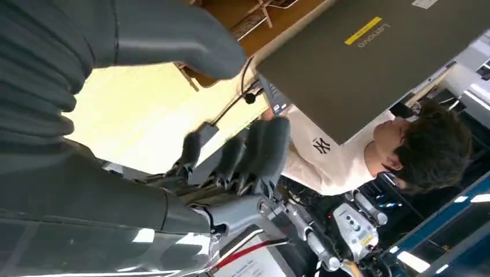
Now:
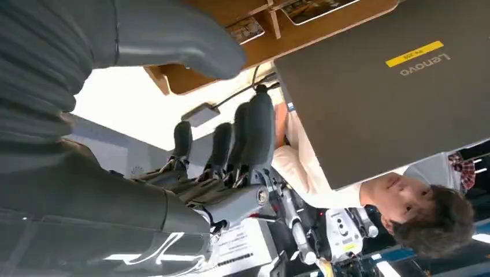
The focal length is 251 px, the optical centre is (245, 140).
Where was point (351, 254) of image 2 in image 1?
[370, 247]
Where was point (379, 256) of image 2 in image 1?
[397, 248]
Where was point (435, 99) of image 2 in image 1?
[391, 55]
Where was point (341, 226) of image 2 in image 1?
[351, 222]
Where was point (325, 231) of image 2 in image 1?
[338, 232]
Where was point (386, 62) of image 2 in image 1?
[345, 42]
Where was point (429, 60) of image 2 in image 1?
[376, 31]
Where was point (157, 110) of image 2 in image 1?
[165, 137]
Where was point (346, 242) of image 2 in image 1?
[362, 236]
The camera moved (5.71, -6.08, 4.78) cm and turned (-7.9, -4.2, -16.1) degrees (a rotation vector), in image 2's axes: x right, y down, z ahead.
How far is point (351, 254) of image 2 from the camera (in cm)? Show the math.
In image 1: (370, 247)
Lens distortion: small
With the camera's turn undone = (370, 247) rotated by (7.9, 4.2, 16.1) degrees = (356, 243)
Parallax in y = 243 − 254 = -11 px
Pixels from centre = 243 − 140 = 103 px
Depth = (focal length × move down − pixels from centre × move ahead) / parallax = (251 × (-6.08) − 103 × 4.78) / (-11) = (-1526.08 − 492.34) / (-11) = -2018.42 / (-11) = 183.5 cm
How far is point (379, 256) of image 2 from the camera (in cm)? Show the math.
In image 1: (397, 248)
Lens distortion: small
With the camera's turn undone = (397, 248) rotated by (7.9, 4.2, 16.1) degrees = (382, 252)
Parallax in y = 252 − 256 = -4 px, too small to triangulate
Estimated depth ≈ 499.3 cm
